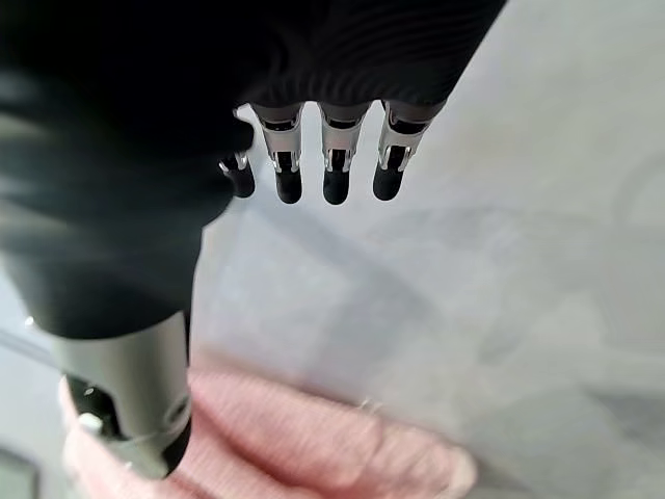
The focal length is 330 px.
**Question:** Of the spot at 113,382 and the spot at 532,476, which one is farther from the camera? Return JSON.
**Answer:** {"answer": "spot at 532,476"}

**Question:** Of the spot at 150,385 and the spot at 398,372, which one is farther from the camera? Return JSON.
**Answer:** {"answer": "spot at 398,372"}

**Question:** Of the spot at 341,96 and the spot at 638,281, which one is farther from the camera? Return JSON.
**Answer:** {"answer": "spot at 638,281"}

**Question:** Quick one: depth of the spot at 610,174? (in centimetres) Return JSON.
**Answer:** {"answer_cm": 24.3}

